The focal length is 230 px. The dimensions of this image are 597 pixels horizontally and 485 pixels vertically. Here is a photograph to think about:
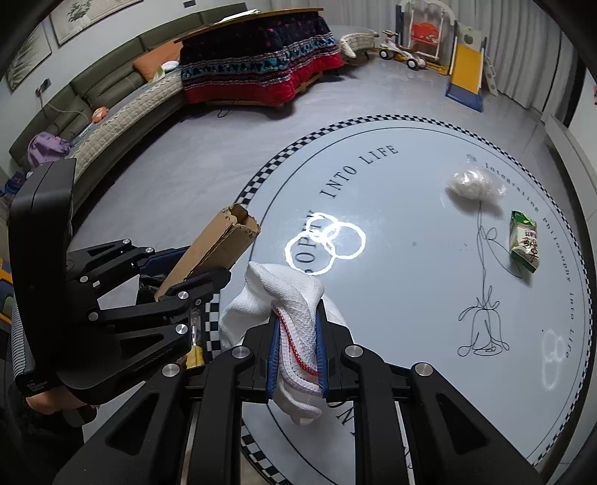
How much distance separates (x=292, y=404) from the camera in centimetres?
9.4

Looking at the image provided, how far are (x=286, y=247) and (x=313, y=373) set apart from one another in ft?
0.706

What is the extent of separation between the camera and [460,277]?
0.810ft

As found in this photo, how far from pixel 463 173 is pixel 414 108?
4.573 feet

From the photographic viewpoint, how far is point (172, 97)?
120.8 centimetres

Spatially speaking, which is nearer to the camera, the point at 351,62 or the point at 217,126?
the point at 217,126

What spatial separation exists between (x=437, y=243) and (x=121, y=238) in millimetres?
1281

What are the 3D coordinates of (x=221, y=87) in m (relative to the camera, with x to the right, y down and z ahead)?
(-0.507, -1.097, 1.185)

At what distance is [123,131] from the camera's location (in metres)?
1.016

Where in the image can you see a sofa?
(93, 97)

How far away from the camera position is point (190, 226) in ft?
2.923

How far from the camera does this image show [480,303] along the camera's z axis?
22.5 centimetres

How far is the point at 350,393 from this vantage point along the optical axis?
2.45 inches

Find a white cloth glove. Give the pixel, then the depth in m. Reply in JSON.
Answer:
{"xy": [283, 298], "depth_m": 0.107}

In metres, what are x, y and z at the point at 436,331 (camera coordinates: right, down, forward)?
(0.162, 0.094, 0.221)

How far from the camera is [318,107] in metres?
1.252

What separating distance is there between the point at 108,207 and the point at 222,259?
1.512 meters

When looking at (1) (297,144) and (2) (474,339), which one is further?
(1) (297,144)

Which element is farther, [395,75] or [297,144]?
[395,75]
